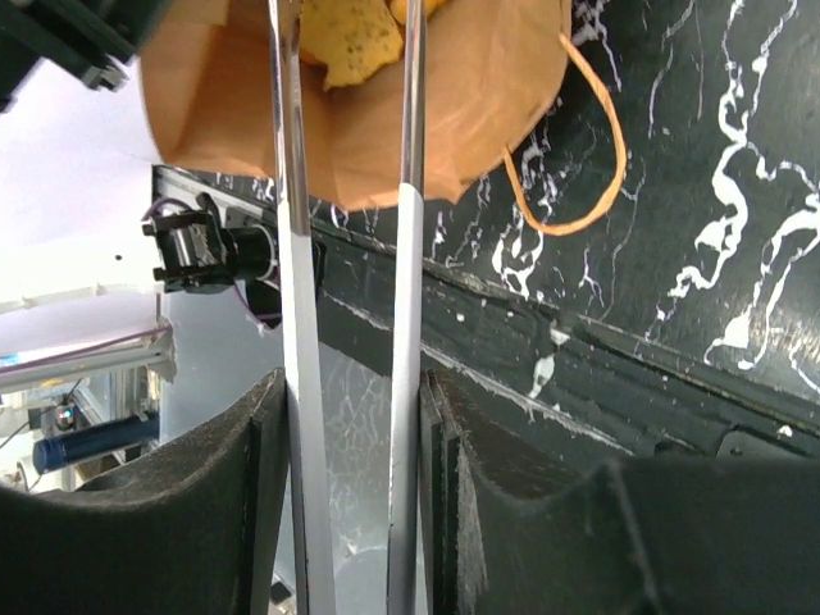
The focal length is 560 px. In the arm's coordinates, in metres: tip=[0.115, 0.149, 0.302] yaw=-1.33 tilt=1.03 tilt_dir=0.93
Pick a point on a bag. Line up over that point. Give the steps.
Bag: at (497, 63)
Spot straight below the gripper: (698, 291)
Gap right in the picture ≈ -0.112 m
Gap up in the picture ≈ 0.146 m
Picture right, in the arm's axes = (cos(yaw), sin(yaw)) = (cos(-1.33), sin(-1.33)) = (0.238, -0.971)
Picture up, in the arm's axes = (-sin(yaw), cos(yaw)) = (0.971, 0.238)
Move = gap right · picture right + gap up · picture up = -0.112 · (0.238, -0.971) + 0.146 · (0.971, 0.238) = (0.115, 0.143) m
New position = tip + move = (0.115, 0.149) + (0.115, 0.143) = (0.230, 0.292) m
Distance to move = √(0.115² + 0.143²) = 0.184 m
Lined up to begin with (within 0.02 m)? 0.184 ≥ 0.02, so no
